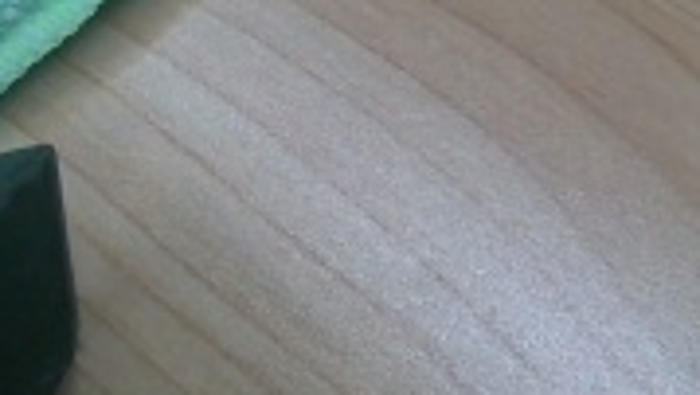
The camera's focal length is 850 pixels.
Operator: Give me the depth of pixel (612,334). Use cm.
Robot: 9.8 centimetres
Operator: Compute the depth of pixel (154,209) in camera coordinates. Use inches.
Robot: 4.2 inches
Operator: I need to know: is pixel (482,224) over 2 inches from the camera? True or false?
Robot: True
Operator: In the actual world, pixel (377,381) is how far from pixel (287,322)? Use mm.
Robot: 12 millimetres
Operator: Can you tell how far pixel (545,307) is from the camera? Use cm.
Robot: 10.0 centimetres
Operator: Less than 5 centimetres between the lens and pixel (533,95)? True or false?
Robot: False
